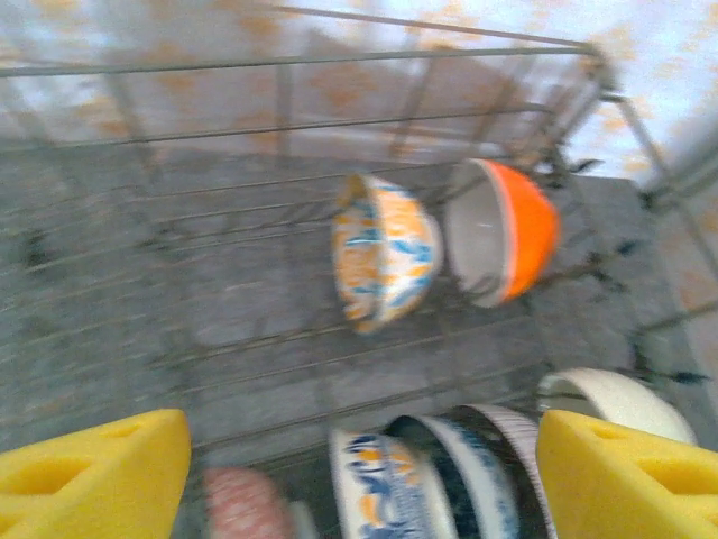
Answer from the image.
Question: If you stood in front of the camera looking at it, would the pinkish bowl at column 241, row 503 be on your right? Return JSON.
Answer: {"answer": "yes"}

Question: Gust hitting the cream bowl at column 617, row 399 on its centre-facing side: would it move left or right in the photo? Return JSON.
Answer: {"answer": "right"}

